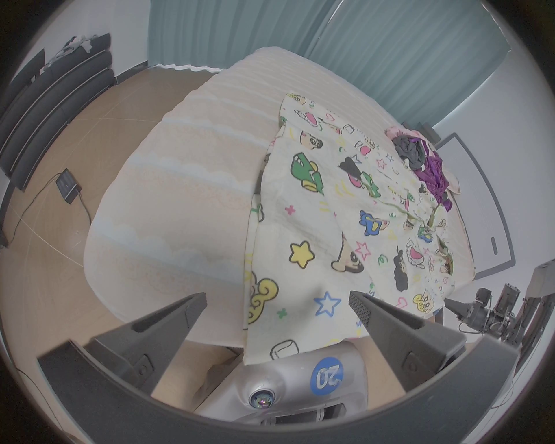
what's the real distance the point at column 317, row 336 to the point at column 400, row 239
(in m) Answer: Roughly 0.187 m.
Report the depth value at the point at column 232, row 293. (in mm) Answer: Roughly 96 mm.
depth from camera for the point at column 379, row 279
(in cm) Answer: 14.3 cm from the camera.
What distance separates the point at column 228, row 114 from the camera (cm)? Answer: Its depth is about 17.8 cm.
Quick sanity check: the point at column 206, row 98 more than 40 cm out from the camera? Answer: No
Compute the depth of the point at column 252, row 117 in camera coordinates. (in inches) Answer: The point at column 252, row 117 sits about 7.6 in away.
